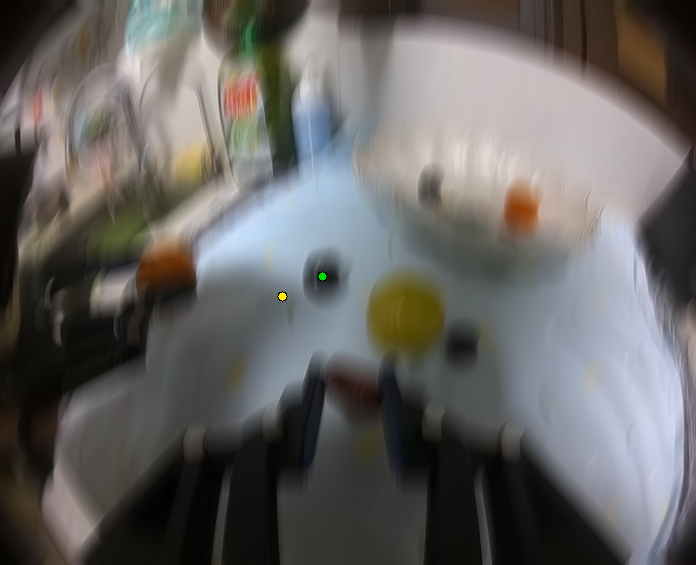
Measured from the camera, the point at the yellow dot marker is 20 cm away.
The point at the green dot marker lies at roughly 19 cm from the camera.
